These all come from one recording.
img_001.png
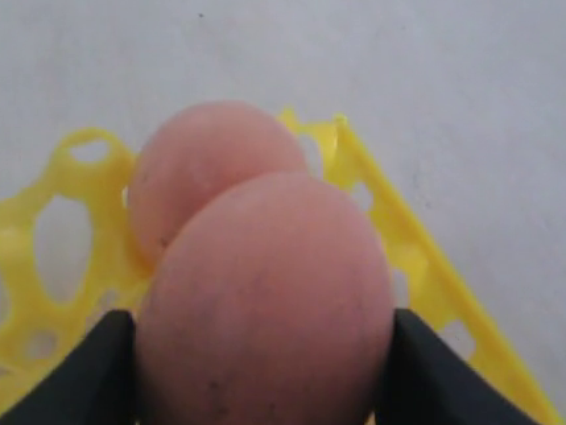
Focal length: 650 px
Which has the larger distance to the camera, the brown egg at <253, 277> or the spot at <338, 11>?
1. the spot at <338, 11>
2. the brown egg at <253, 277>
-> 1. the spot at <338, 11>
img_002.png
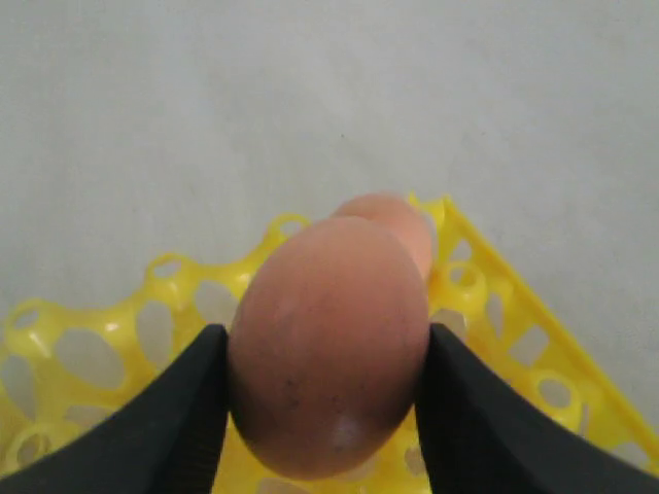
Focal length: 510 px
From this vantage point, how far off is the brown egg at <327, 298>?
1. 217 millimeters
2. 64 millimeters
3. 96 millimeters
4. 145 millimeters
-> 3. 96 millimeters
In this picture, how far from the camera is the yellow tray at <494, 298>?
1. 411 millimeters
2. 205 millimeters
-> 2. 205 millimeters
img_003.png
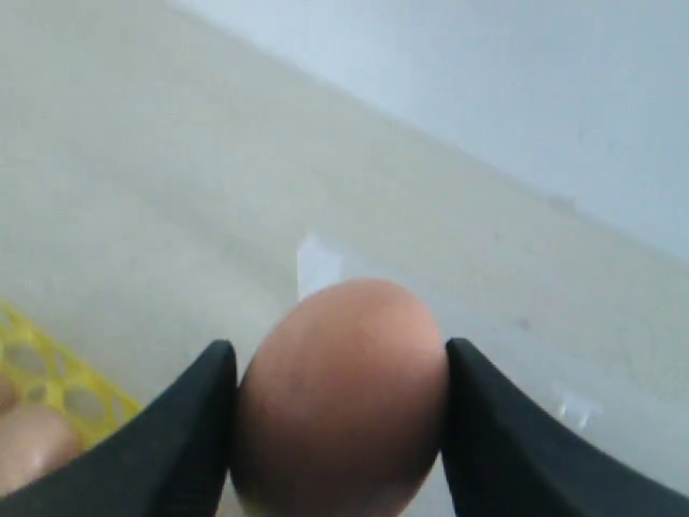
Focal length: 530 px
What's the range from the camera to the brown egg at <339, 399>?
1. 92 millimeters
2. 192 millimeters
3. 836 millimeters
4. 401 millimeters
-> 1. 92 millimeters
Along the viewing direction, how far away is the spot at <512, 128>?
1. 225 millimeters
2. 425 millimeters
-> 2. 425 millimeters
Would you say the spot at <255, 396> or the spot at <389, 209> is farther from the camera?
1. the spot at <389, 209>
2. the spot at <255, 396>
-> 1. the spot at <389, 209>
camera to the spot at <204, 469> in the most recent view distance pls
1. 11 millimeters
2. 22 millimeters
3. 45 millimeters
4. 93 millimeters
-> 4. 93 millimeters
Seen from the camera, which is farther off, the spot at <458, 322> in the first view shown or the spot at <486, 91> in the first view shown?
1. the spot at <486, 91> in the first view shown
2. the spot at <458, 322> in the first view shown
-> 1. the spot at <486, 91> in the first view shown
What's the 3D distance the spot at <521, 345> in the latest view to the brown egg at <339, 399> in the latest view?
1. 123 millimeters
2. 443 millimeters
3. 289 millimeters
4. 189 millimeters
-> 3. 289 millimeters
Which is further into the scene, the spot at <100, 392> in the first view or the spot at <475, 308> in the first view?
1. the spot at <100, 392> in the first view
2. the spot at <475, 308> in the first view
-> 2. the spot at <475, 308> in the first view
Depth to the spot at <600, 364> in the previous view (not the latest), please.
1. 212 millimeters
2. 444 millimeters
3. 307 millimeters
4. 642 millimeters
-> 1. 212 millimeters
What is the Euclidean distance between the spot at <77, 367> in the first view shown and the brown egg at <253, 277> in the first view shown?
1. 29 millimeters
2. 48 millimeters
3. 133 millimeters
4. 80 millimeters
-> 1. 29 millimeters
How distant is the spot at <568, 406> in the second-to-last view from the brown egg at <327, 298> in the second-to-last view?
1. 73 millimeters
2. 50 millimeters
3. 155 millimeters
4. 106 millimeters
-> 4. 106 millimeters
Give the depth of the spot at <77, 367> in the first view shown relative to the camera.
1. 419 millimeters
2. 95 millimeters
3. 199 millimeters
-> 2. 95 millimeters
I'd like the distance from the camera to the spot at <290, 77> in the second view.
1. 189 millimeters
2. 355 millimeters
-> 2. 355 millimeters
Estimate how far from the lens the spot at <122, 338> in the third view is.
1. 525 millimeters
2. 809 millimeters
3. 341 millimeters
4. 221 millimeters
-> 3. 341 millimeters
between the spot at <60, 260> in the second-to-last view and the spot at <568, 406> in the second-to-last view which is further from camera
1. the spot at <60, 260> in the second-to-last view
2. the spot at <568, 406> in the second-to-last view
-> 1. the spot at <60, 260> in the second-to-last view
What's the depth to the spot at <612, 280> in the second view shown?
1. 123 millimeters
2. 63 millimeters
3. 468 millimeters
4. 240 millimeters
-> 4. 240 millimeters
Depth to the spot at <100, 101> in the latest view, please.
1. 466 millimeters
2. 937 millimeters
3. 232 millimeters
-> 1. 466 millimeters
